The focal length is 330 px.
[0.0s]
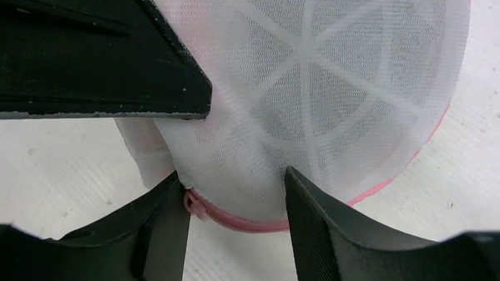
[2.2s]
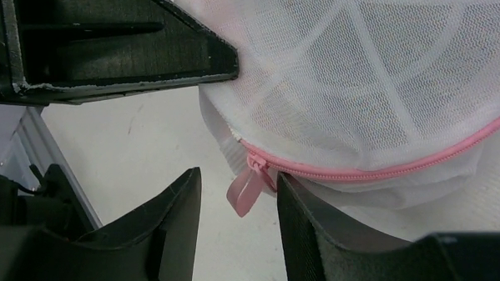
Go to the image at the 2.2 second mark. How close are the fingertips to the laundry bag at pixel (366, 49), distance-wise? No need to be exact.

Around 0.07 m.

